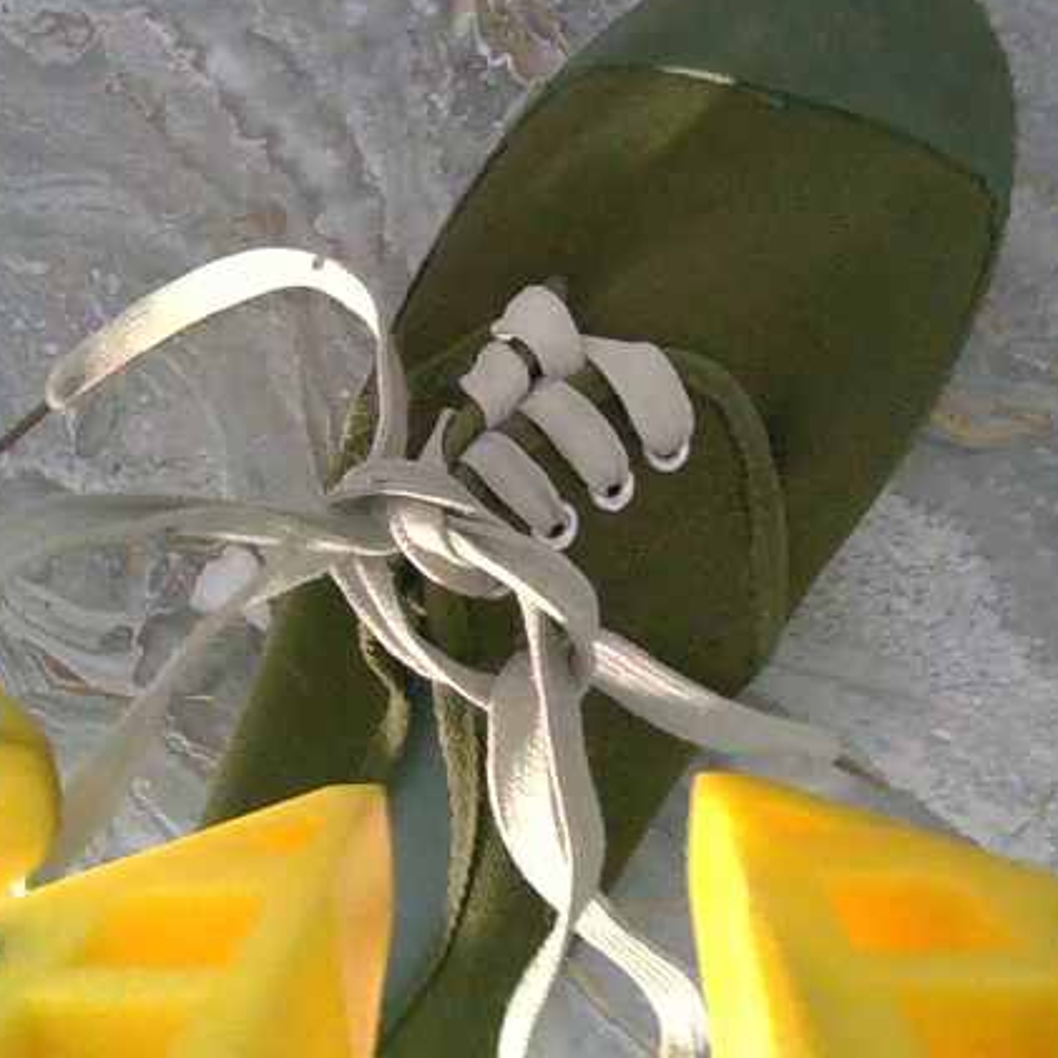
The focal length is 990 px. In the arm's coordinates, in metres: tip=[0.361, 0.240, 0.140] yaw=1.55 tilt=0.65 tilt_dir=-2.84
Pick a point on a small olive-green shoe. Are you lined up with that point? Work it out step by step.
Small olive-green shoe: pixel (760, 179)
Going straight down, the gripper lands at: (641, 741)
Gap right in the picture: about 0.024 m
Gap up in the picture: about 0.099 m
Picture right, in the arm's axes = (cos(yaw), sin(yaw)) = (cos(1.55), sin(1.55)) = (0.021, 1.000)
Picture up, in the arm's axes = (-sin(yaw), cos(yaw)) = (-1.000, 0.021)
Move = gap right * picture right + gap up * picture up = 0.024 * (0.021, 1.000) + 0.099 * (-1.000, 0.021) = (-0.098, 0.026) m
New position = tip + move = (0.361, 0.240) + (-0.098, 0.026) = (0.263, 0.266) m
Distance to move = sqrt((-0.098)^2 + 0.026^2) = 0.101 m
Lined up (within 0.02 m)? 0.101 >= 0.02, so no
